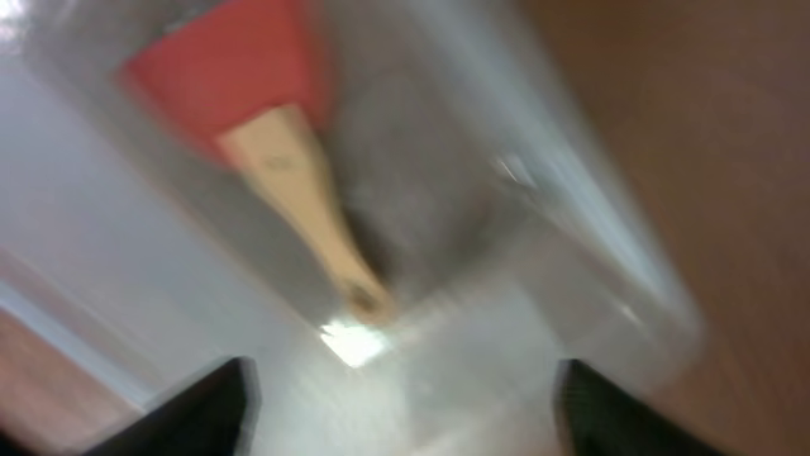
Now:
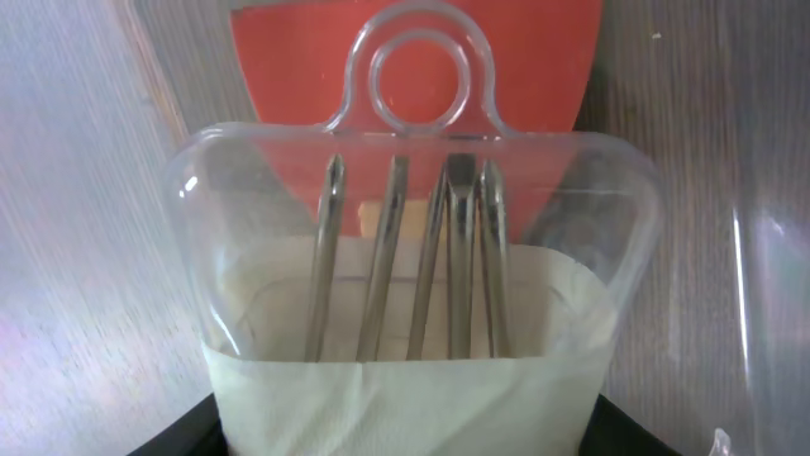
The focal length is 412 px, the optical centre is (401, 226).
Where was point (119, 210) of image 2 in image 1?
[108, 217]
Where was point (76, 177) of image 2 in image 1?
[74, 209]
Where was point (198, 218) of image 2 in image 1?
[154, 199]
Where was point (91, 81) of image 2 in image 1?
[58, 145]
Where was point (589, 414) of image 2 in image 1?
on the gripper
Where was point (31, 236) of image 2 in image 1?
[64, 260]
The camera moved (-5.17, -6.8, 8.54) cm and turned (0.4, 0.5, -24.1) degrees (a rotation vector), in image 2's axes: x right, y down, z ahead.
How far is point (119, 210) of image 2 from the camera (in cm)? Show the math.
Same point in image 1: (108, 217)
Lens distortion: small
With the camera's turn undone = (108, 217) rotated by (-0.4, -0.5, 24.1) degrees = (132, 100)
Parallax in y = 100 - 210 = -110 px
Pixels from centre = 100 - 226 = -126 px
Depth = (focal length * move down - pixels from centre * move ahead) / parallax = (412 * (-6.8) - (-126) * 8.54) / (-110) = (-2801.6 - (-1076.04)) / (-110) = -1725.56 / (-110) = 15.7 cm
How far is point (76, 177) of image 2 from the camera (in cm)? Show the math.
Same point in image 1: (74, 209)
Lens distortion: small
With the camera's turn undone = (74, 209) rotated by (-0.4, -0.5, 24.1) degrees = (104, 78)
Parallax in y = 78 - 177 = -99 px
Pixels from centre = 78 - 226 = -148 px
Depth = (focal length * move down - pixels from centre * move ahead) / parallax = (412 * (-6.8) - (-148) * 8.54) / (-99) = (-2801.6 - (-1263.92)) / (-99) = -1537.68 / (-99) = 15.5 cm
